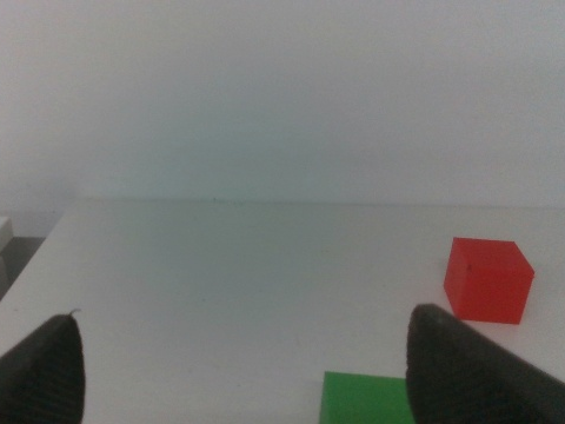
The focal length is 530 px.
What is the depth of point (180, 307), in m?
0.450
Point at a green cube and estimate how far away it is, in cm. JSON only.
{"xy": [361, 398], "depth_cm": 29.7}
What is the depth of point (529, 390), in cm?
8.1
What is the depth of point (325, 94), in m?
0.598
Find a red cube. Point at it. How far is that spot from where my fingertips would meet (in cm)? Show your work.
Where the fingertips would meet: pixel (244, 351), depth ≈ 11.9 cm
Red cube: pixel (490, 271), depth ≈ 42.5 cm
Ahead = object depth − fingertip depth = 42.5 − 11.9 = 30.6 cm
Right of the fingertips ≈ 20.5 cm
Down from the fingertips ≈ 1.6 cm
Total distance = √(ahead² + right² + down²) = √(30.6² + 20.5² + 1.6²) = 36.9 cm
